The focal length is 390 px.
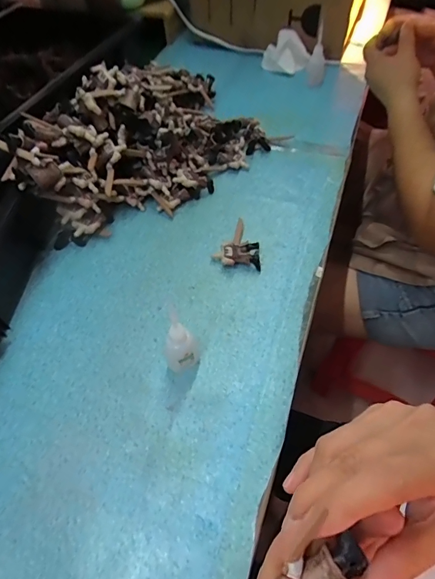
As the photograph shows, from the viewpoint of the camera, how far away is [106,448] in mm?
365

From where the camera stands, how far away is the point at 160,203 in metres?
0.54

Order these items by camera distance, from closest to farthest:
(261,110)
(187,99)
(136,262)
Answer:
(136,262)
(187,99)
(261,110)

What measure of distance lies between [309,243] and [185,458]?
0.988ft

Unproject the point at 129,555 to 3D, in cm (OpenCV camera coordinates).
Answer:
(-7.0, 21.2, 31.3)

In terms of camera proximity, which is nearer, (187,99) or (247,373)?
(247,373)

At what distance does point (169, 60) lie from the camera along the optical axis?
867mm

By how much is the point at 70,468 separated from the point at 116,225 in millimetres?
308

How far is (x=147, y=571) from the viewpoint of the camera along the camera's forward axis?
0.31 metres

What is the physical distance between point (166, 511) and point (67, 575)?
85mm

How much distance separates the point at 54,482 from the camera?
0.35 m

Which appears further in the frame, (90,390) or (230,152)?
(230,152)

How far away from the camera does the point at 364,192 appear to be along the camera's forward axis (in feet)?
2.72

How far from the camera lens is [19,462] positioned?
35.9 centimetres

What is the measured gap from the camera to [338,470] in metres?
0.19

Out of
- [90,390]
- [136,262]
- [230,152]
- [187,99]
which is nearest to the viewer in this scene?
[90,390]

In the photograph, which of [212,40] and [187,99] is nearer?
[187,99]

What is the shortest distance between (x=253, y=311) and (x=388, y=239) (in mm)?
367

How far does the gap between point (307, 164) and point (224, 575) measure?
0.51 meters

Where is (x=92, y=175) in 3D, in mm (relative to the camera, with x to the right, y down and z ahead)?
(-156, -142, 491)

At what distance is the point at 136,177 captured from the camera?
0.55 metres

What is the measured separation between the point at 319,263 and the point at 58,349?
32.1 cm

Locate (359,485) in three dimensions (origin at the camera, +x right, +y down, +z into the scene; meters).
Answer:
(0.059, 0.082, 0.165)
